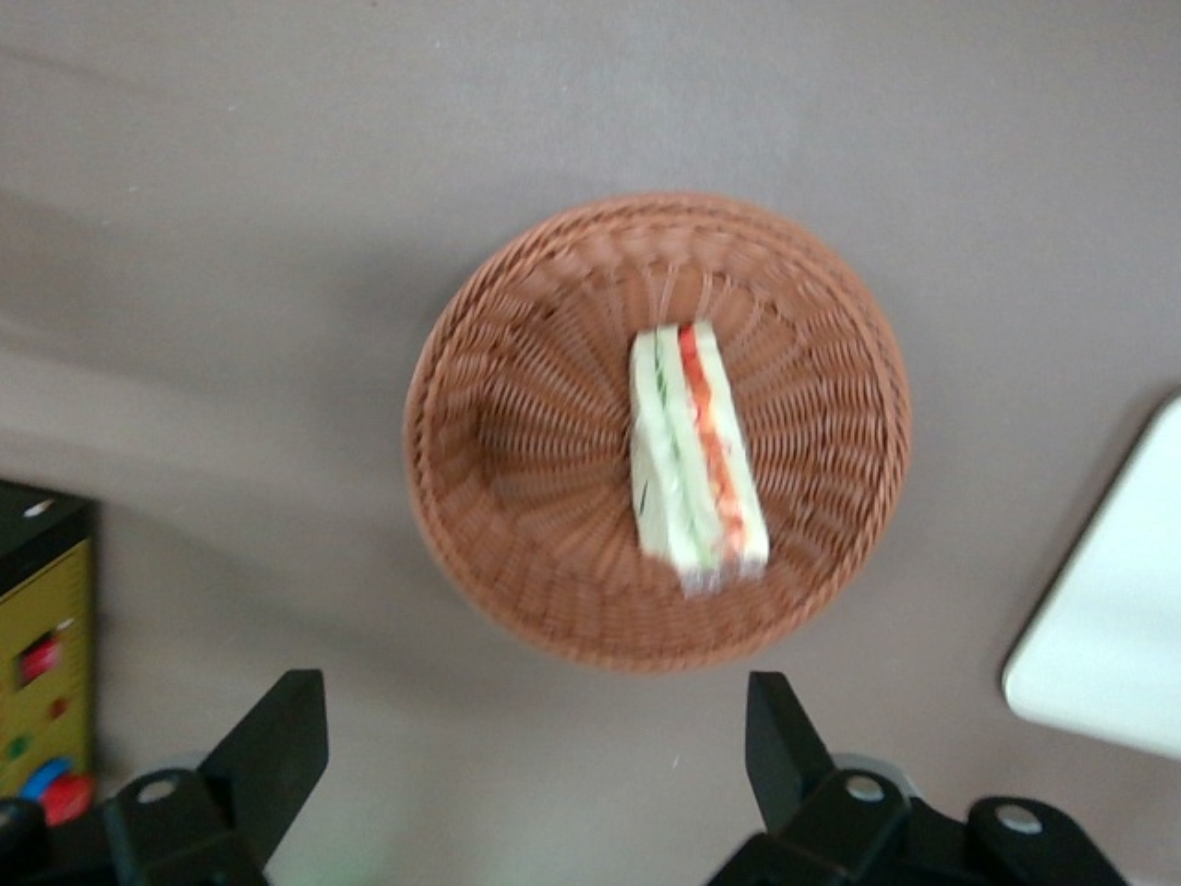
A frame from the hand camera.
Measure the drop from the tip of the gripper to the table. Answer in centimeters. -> 30.6 cm.
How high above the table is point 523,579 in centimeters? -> 3.4 cm.
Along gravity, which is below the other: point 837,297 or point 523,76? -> Point 523,76.
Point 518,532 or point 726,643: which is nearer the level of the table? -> Point 518,532.
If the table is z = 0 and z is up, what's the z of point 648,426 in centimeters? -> 7.2 cm.
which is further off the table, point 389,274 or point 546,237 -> Point 546,237.
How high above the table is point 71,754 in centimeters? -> 3.7 cm.
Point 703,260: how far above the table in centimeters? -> 1.8 cm.
